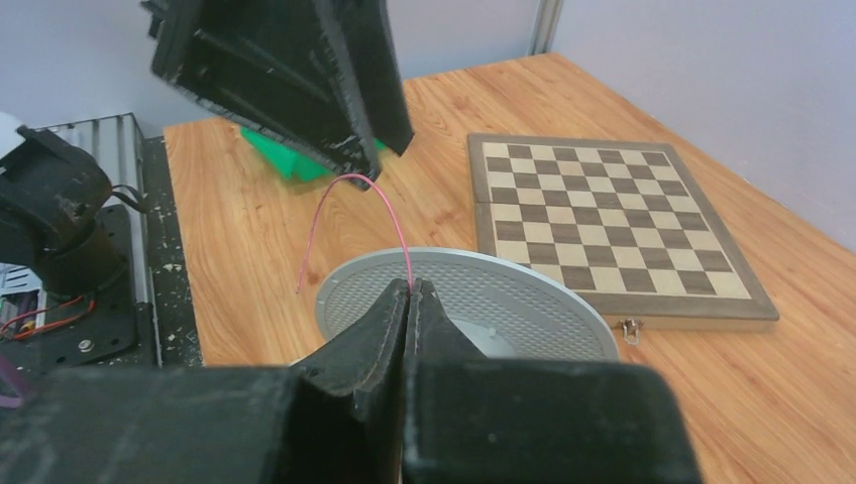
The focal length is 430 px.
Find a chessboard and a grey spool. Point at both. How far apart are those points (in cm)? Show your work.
Chessboard: pixel (596, 212), depth ≈ 49.7 cm
Grey spool: pixel (515, 312), depth ≈ 23.5 cm
Gap in the image plane ≈ 16.5 cm
Depth gap = 49.7 - 23.5 = 26.2 cm
Total distance = sqrt(gap in the image plane^2 + depth gap^2) = sqrt(16.5^2 + 26.2^2) = 31.0 cm
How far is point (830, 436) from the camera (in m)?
0.361
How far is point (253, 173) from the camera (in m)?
0.551
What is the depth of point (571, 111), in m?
0.693
